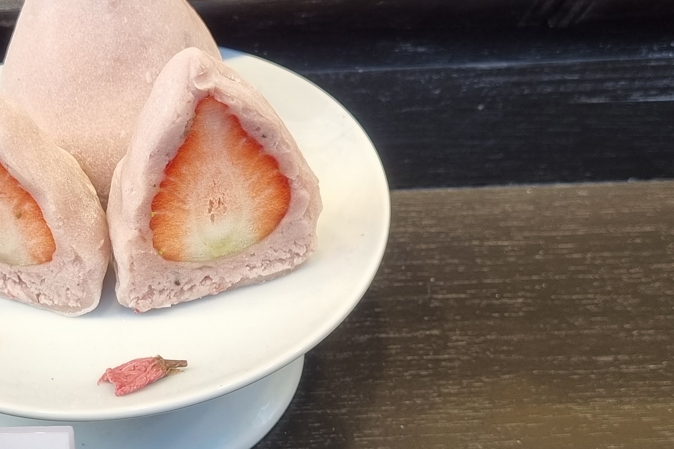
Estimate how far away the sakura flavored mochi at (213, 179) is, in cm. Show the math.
Opposite edges: (193, 47), (193, 300)
Actual size ≈ 6.5 cm
Size in pixels = 300 − 47 = 253 px
Focal length ≈ 1260 px
Distance from the camera = focal length × actual size ÷ size in pixels = 1260 × 6.5 ÷ 253 = 32.4 cm
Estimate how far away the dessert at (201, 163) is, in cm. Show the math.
Opposite edges: (193, 47), (193, 299)
Actual size ≈ 6.5 cm
Size in pixels = 299 − 47 = 252 px
Distance from the camera = focal length × actual size ÷ size in pixels = 1260 × 6.5 ÷ 252 = 32.5 cm
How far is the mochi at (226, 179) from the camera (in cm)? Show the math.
Opposite edges: (191, 47), (190, 300)
Actual size ≈ 6.5 cm
Size in pixels = √((191 − 190)² + (300 − 47)²) = 253 px
Distance from the camera = focal length × actual size ÷ size in pixels = 1260 × 6.5 ÷ 253 = 32.4 cm
